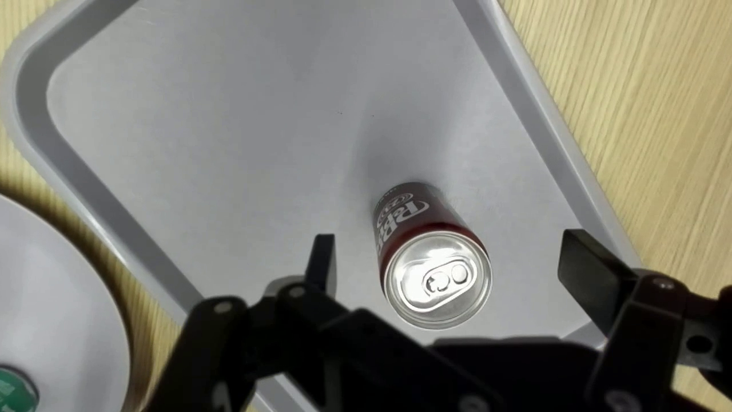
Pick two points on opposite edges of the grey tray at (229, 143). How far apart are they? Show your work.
Actual span ≈ 37.3 cm
Edges: (28, 161), (593, 174)
Span in the image = √((593 − 28)² + (174 − 161)²) = 565 px
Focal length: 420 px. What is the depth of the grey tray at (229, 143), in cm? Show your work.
Depth = focal length × actual span ÷ span in the image = 420 × 37.3 ÷ 565 = 27.7 cm
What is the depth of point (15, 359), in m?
0.327
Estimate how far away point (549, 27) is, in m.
0.277
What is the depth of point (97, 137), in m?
0.285
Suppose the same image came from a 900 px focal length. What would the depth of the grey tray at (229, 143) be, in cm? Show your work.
Depth = focal length × actual span ÷ span in the image = 900 × 37.3 ÷ 565 = 59.4 cm
